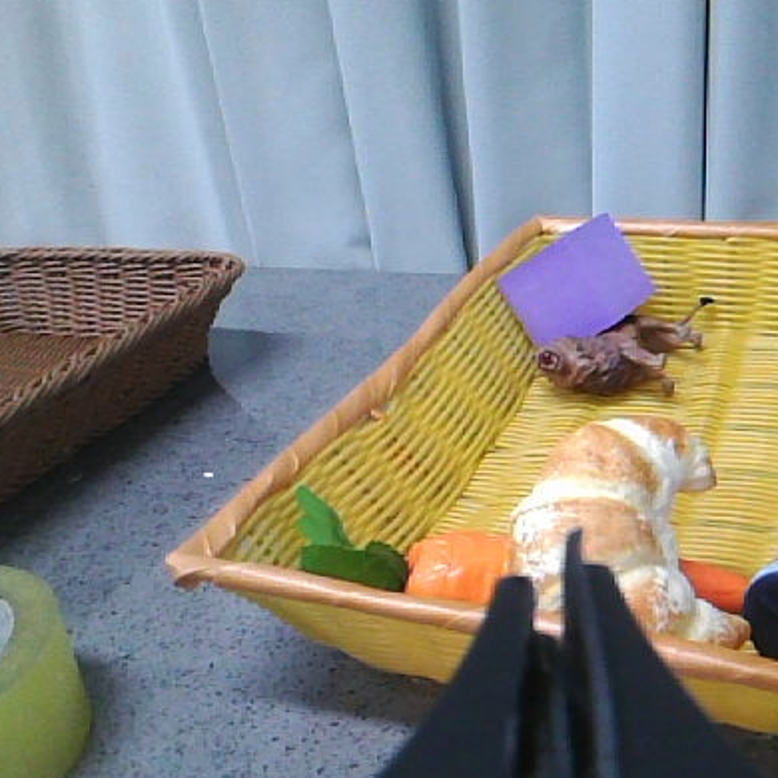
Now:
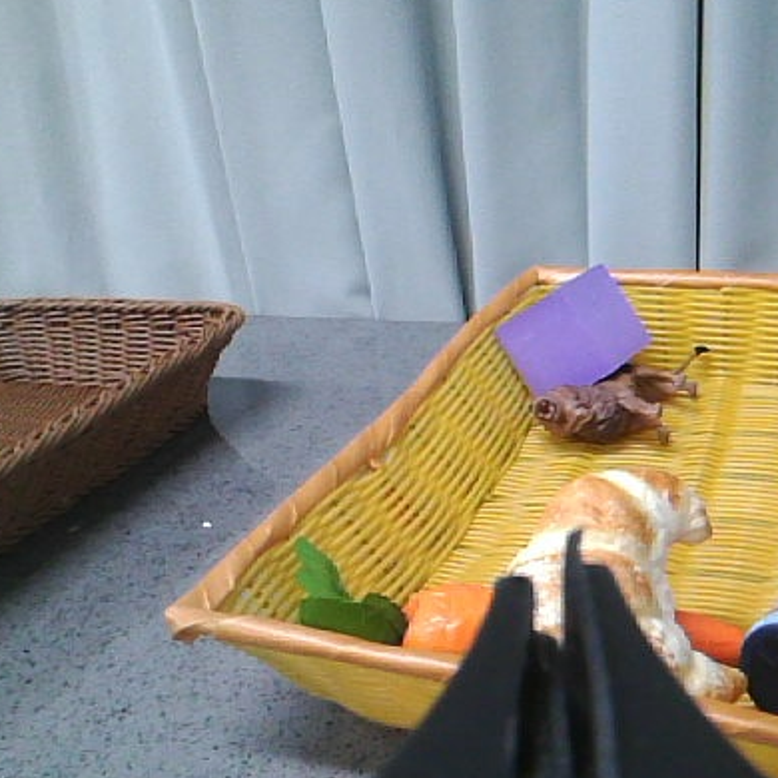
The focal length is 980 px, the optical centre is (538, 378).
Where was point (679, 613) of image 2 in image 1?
[682, 562]
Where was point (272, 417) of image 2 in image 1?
[273, 369]
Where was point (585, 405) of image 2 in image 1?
[588, 356]
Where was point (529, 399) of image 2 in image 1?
[532, 350]
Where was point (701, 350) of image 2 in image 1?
[706, 301]
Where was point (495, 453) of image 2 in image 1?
[498, 404]
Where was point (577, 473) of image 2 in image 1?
[580, 424]
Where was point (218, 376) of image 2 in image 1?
[218, 326]
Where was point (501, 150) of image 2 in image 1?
[504, 97]
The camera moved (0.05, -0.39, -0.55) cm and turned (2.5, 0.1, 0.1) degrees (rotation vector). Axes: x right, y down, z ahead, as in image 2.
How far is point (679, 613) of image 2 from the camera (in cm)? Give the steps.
Same point in image 1: (682, 562)
Lens distortion: small
Corrected for the turn = (682, 562) rotated by (-2.5, -0.1, -0.1) degrees = (682, 606)
Disparity in y = 606 - 613 = -7 px, too small to triangulate
Depth ≈ 39.0 cm
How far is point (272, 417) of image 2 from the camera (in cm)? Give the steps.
Same point in image 1: (273, 369)
Lens distortion: small
Corrected for the turn = (273, 369) rotated by (-2.5, -0.1, -0.1) degrees = (271, 412)
Disparity in y = 412 - 417 = -5 px, too small to triangulate
Depth ≈ 66.6 cm
